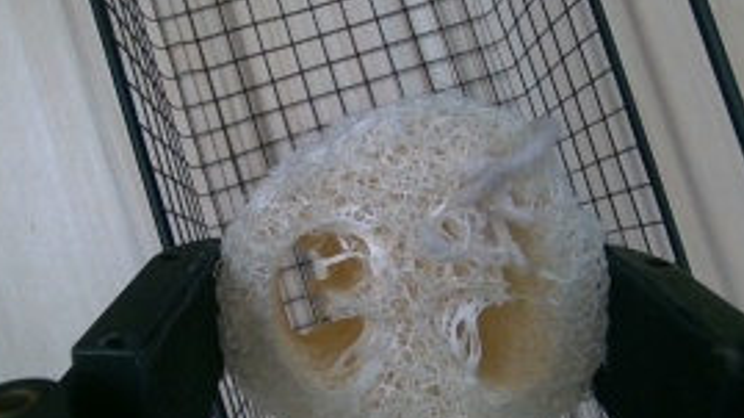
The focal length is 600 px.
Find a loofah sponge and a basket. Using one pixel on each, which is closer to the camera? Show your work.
Loofah sponge: at (413, 269), depth ≈ 8.3 cm
Basket: at (291, 12), depth ≈ 26.0 cm
Compare the depths: 8.3 < 26.0
Answer: loofah sponge
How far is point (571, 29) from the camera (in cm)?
26.4
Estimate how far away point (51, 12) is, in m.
0.255
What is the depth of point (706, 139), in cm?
26.5
